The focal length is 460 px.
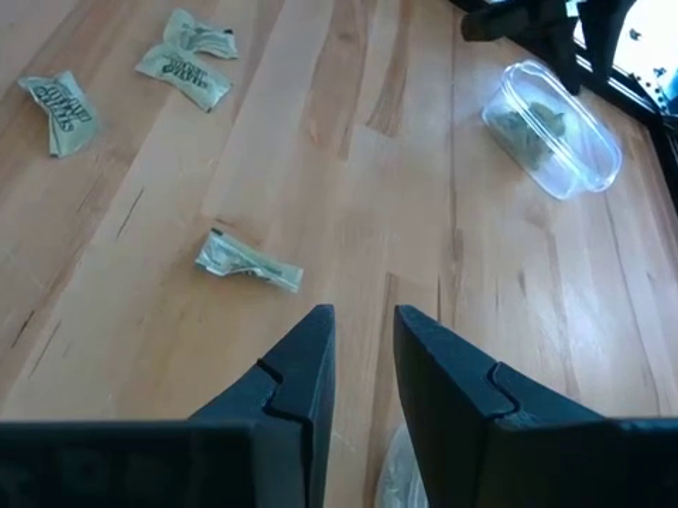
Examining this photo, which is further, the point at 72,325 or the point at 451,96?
the point at 451,96

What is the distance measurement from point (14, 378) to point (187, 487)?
0.209m

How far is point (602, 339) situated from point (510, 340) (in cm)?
11.1

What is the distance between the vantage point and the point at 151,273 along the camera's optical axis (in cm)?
24.6

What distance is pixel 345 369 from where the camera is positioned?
0.898 ft

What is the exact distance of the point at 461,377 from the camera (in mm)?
73

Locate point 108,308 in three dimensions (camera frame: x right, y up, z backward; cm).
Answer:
(-11.6, -2.7, -22.8)

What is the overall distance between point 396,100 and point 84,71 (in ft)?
0.823

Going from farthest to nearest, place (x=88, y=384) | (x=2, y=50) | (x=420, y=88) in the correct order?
(x=420, y=88) → (x=2, y=50) → (x=88, y=384)

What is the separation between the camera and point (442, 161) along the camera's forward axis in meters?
0.408

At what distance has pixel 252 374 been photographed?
0.071m

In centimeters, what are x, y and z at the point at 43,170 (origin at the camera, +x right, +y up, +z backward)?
(-15.9, 4.5, -24.3)

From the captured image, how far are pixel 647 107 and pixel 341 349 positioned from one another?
62.9cm

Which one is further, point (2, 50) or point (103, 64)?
point (103, 64)

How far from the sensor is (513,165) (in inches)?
17.95

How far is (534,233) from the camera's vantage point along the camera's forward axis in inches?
16.60

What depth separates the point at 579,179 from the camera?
426mm

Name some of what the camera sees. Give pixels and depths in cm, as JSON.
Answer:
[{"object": "packet", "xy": [246, 261], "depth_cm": 26.7}]
